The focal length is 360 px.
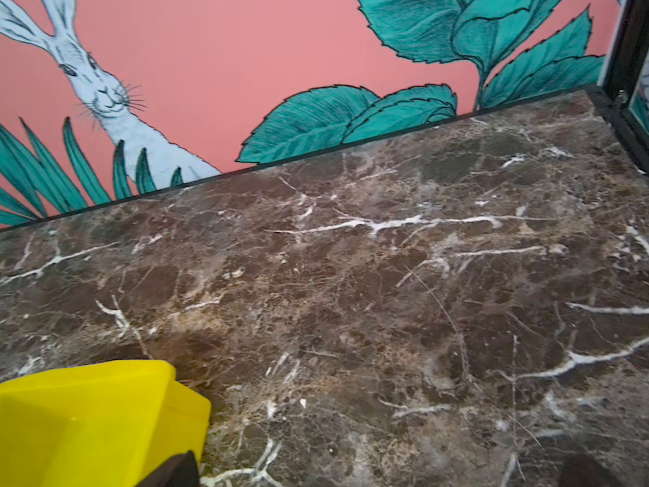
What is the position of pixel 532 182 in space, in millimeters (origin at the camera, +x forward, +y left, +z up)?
(363, -224, 61)

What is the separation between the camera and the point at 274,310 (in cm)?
38.6

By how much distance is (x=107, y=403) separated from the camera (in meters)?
0.342

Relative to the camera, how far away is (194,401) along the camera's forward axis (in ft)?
1.063

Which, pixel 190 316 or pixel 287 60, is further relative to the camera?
pixel 287 60

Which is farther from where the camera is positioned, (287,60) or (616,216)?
(287,60)

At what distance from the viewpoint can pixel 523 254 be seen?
322 mm

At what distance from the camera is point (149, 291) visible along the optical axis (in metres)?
0.465

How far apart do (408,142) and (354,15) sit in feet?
0.478

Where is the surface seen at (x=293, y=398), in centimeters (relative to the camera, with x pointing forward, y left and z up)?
(32.3, 2.6, -12.9)

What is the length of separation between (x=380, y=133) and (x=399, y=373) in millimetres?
333

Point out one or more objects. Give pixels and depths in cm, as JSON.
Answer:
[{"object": "bin", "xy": [58, 437], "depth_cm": 36.9}]

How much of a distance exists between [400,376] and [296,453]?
0.103 m

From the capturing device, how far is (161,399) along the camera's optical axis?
28.1cm

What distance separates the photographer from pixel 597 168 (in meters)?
0.345

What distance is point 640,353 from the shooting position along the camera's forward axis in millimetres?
241

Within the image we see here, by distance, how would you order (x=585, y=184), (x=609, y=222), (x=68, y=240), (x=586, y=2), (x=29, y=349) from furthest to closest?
(x=68, y=240)
(x=29, y=349)
(x=586, y=2)
(x=585, y=184)
(x=609, y=222)

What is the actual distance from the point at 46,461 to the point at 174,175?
14.69 inches
